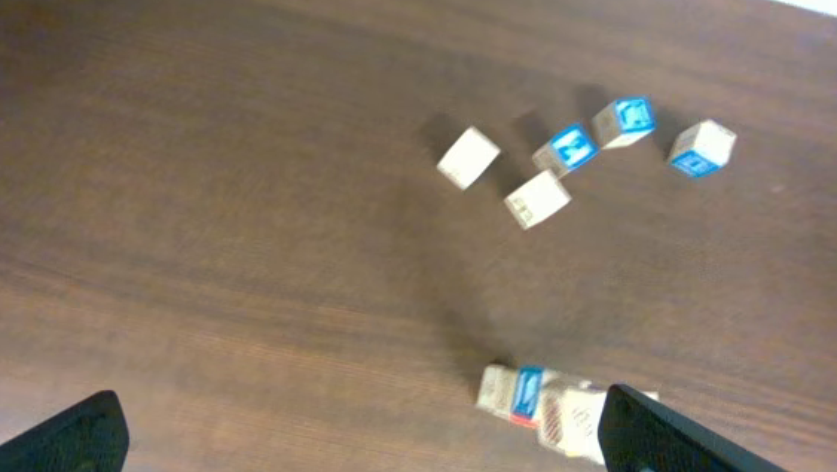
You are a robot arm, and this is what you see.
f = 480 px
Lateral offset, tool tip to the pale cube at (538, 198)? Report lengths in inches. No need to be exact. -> right 5 in
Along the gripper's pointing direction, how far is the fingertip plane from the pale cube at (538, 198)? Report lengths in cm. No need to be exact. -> 28 cm
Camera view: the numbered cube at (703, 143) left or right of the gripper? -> right
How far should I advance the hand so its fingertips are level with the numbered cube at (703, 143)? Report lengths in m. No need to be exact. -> 0.33 m
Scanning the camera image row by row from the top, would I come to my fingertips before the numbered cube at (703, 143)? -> no
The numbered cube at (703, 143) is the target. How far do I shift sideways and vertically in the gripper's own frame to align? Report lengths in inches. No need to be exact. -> right 11 in, then down 1 in
